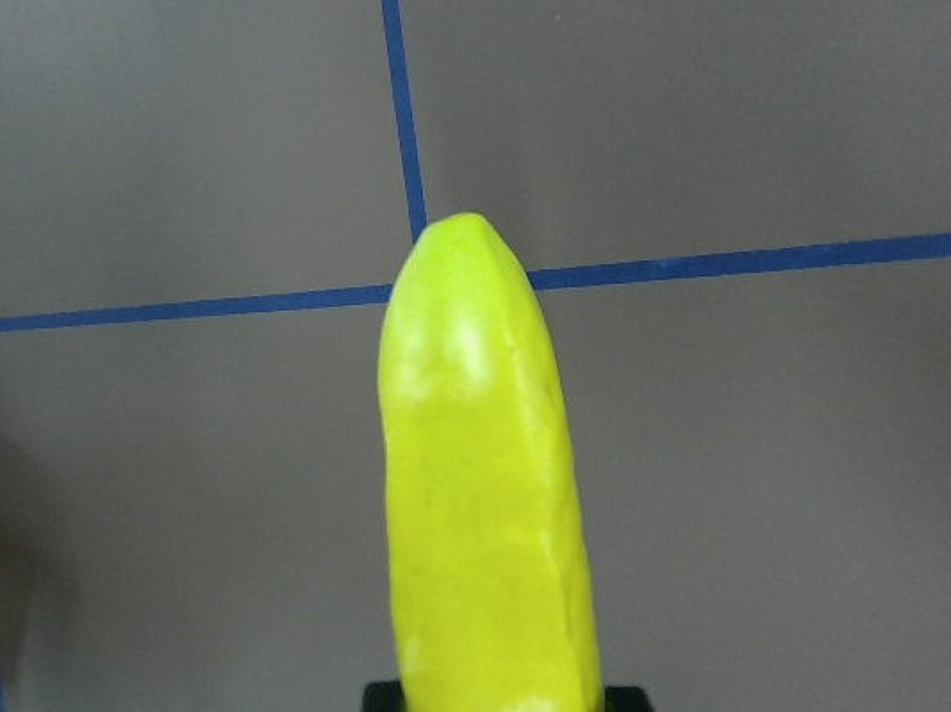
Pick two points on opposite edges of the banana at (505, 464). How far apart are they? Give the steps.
Actual size ~ 3.3 cm
Edges: (386, 479), (571, 457)
Size in pixels = sqrt((571 - 386)**2 + (479 - 457)**2) = 186 px
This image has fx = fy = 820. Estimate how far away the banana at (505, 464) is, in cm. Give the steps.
Distance from the camera = focal length * actual size / size in pixels = 820 * 3.3 / 186 = 14.5 cm
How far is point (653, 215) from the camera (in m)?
0.386
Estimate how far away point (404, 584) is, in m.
0.142
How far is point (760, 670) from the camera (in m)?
0.381
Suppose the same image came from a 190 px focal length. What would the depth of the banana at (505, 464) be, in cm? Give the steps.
Distance from the camera = focal length * actual size / size in pixels = 190 * 3.3 / 186 = 3.4 cm
